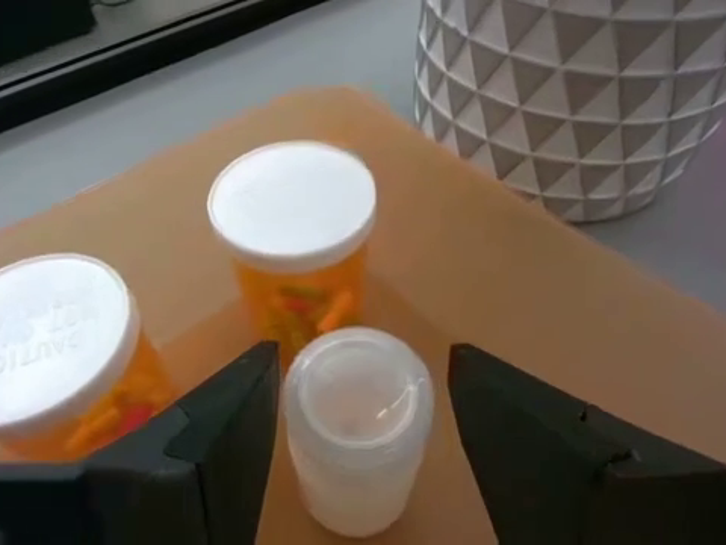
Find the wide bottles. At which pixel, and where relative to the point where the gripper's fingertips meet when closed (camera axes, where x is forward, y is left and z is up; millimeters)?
[26, 341], offset (-11, 73, 5)

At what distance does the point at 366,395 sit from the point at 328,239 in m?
0.04

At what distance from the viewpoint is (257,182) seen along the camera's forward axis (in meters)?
0.13

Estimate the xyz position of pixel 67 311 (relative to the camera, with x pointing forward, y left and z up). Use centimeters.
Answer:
(10.5, 6.7, -0.9)

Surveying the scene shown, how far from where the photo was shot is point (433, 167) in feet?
0.78

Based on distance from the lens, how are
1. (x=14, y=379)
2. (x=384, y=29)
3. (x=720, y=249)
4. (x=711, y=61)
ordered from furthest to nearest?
(x=384, y=29) > (x=720, y=249) > (x=711, y=61) > (x=14, y=379)

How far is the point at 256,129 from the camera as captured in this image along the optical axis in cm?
25.6

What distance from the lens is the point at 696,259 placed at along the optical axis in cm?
20.9

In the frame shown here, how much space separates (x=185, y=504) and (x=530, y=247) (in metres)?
0.18

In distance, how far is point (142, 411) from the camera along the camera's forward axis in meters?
0.12

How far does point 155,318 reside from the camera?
0.18 meters

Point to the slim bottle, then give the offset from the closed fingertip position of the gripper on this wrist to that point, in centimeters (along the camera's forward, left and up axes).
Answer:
[354, 453], offset (-1.3, 0.3, -1.6)

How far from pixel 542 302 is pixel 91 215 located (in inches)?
7.72

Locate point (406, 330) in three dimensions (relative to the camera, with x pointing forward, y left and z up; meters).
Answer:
(0.182, -0.015, -0.021)

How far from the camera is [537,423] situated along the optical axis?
7.2cm

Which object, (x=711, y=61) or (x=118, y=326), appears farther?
(x=711, y=61)

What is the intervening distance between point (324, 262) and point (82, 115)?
0.22 meters

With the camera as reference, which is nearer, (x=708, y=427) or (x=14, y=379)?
(x=14, y=379)

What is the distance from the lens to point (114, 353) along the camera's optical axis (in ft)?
0.33
